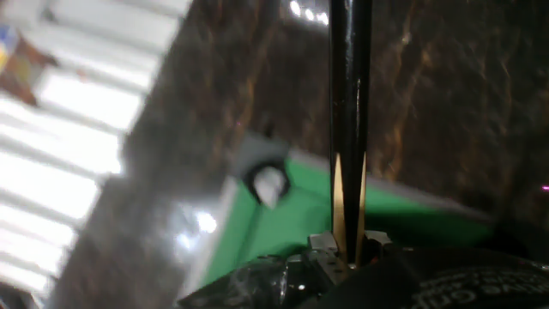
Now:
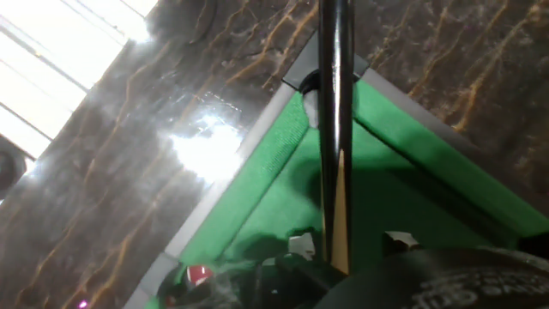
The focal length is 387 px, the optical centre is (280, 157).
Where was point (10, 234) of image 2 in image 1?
out of view
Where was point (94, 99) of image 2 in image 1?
[88, 237]
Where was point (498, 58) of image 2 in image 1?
[410, 103]
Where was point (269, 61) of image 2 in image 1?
[224, 161]
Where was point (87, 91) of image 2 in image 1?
[81, 231]
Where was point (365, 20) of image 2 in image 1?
[292, 106]
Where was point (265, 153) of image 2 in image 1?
[230, 243]
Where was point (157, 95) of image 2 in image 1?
[138, 217]
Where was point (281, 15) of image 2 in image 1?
[224, 122]
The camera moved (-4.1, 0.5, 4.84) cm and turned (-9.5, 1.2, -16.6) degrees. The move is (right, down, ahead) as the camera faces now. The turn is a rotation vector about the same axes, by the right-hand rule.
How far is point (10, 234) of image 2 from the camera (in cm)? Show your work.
In image 1: out of view, so can't triangulate
Estimated depth ≈ 28.6 cm
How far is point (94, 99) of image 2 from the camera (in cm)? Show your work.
In image 1: (88, 237)
Lens distortion: small
Without the rotation = (88, 237) rotated by (9.5, -1.2, 16.6) degrees = (74, 114)
Shift in x = 74 − 94 = -20 px
Pixels from centre = 74 − 280 = -206 px
Depth = (focal length × move right − pixels from centre × move ahead) ÷ shift = (387 × (-4.1) − (-206) × 4.84) ÷ (-20) = (-1586.7 − (-997.04)) ÷ (-20) = -589.66 ÷ (-20) = 29.5 cm
